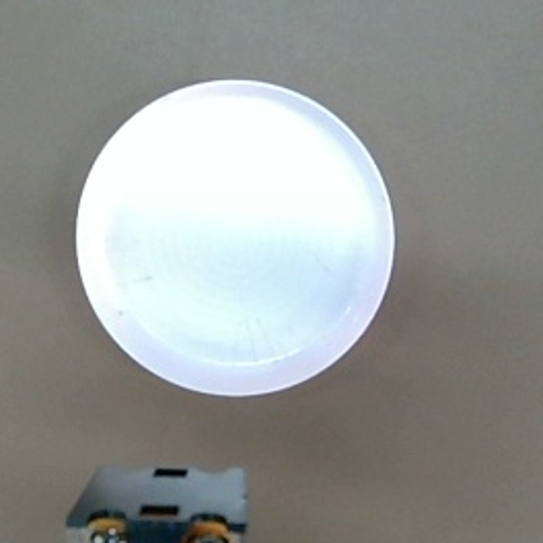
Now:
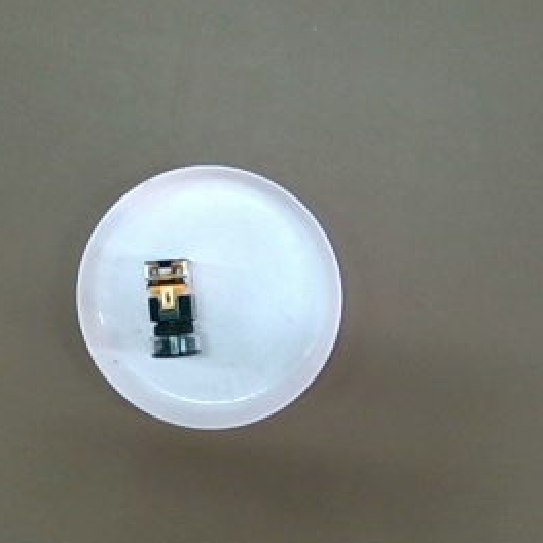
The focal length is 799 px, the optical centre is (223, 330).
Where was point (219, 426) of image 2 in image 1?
[239, 393]
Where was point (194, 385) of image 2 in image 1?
[212, 343]
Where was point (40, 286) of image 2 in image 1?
[32, 220]
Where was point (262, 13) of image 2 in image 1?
out of view
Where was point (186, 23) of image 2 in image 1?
out of view
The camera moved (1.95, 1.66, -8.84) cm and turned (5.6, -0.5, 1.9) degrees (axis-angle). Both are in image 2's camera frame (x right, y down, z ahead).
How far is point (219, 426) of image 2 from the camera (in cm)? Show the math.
In image 1: (239, 393)
Lens distortion: small
Corrected for the turn = (239, 393) rotated by (-5.6, 0.5, -1.9) degrees = (250, 472)
Parallax in y = 472 - 426 = 46 px
Pixels from centre = 472 - 330 = 142 px
Depth = (focal length * move down - pixels from centre * move ahead) / parallax = (799 * 1.66 - 142 * (-8.84)) / 46 = (1326.34 - (-1255.28)) / 46 = 2581.62 / 46 = 56.1 cm
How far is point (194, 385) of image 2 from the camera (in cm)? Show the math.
In image 1: (212, 343)
Lens distortion: small
Corrected for the turn = (212, 343) rotated by (-5.6, 0.5, -1.9) degrees = (221, 422)
Parallax in y = 422 - 385 = 37 px
Pixels from centre = 422 - 330 = 92 px
Depth = (focal length * move down - pixels from centre * move ahead) / parallax = (799 * 1.66 - 92 * (-8.84)) / 37 = (1326.34 - (-813.28)) / 37 = 2139.62 / 37 = 57.8 cm
